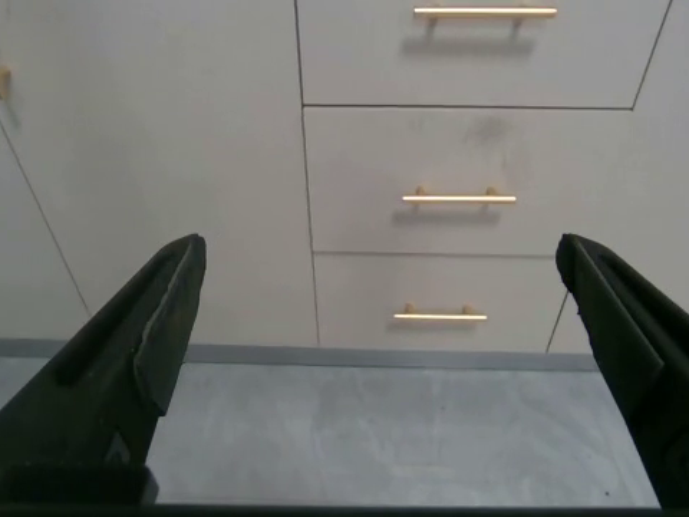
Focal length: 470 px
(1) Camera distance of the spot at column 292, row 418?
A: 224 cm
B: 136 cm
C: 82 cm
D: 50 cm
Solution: C: 82 cm
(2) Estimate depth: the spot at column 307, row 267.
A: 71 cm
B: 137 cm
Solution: A: 71 cm
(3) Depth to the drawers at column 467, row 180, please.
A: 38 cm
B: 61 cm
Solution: B: 61 cm
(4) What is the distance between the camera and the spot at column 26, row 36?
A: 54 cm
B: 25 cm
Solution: A: 54 cm
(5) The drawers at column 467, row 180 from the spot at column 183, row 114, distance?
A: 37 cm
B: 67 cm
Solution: A: 37 cm
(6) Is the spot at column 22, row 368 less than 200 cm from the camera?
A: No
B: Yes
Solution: B: Yes
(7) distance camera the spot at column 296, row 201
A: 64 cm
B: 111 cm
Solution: A: 64 cm
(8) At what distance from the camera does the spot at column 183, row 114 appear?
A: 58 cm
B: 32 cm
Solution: A: 58 cm
